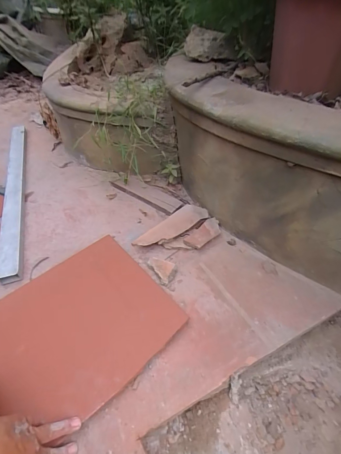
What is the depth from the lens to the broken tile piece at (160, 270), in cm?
66.0
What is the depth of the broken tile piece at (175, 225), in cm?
73.2
